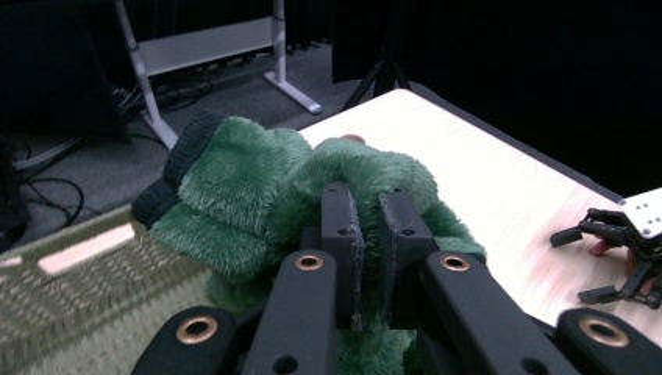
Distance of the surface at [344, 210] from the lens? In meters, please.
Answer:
It's 0.09 metres away.
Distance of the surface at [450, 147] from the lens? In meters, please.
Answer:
It's 0.65 metres away.
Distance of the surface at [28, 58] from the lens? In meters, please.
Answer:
It's 1.21 metres away.
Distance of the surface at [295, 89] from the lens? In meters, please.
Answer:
It's 1.98 metres away.
